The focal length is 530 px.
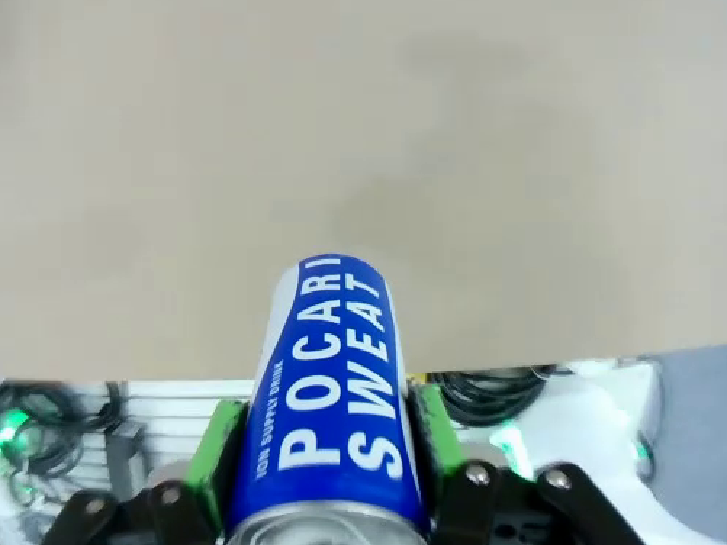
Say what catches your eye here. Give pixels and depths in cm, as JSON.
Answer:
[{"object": "can", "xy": [328, 357], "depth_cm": 14.0}]

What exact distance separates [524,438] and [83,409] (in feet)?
1.858

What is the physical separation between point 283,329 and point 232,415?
36mm

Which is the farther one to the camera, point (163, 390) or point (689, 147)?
point (163, 390)

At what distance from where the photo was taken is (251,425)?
0.125 metres

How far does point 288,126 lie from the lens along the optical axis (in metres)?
0.366

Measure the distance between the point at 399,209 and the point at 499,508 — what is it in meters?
0.307

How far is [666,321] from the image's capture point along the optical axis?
42.9cm

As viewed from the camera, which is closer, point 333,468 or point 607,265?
point 333,468

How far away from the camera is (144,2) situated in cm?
32.8

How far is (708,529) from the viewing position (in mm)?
1789

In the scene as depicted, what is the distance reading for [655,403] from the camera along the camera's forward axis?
627 mm

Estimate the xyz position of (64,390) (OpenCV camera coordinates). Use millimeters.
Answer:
(-396, 157, 600)

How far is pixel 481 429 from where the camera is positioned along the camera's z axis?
594 mm

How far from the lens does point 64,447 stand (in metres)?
0.595

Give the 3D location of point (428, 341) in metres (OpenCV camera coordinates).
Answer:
(0.054, 0.057, 0.428)

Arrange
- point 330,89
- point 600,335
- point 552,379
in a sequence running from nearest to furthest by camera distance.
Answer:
point 330,89, point 600,335, point 552,379

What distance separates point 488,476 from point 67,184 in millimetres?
401
